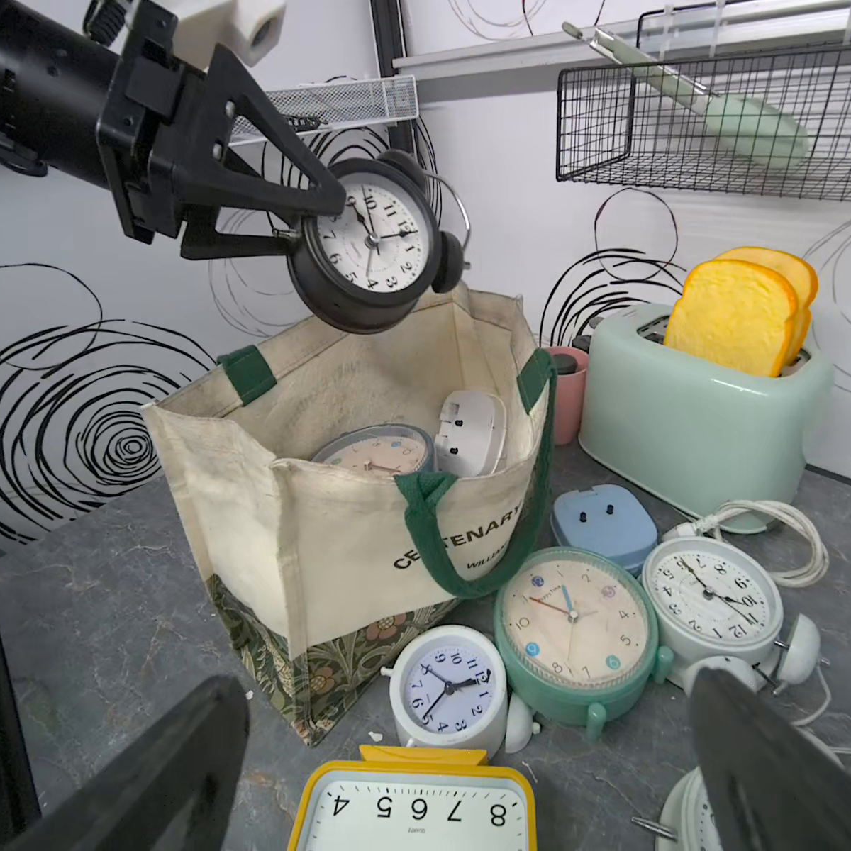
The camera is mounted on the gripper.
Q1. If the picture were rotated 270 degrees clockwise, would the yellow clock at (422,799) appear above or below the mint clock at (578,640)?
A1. below

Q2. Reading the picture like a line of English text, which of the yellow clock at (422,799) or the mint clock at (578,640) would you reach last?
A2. the mint clock

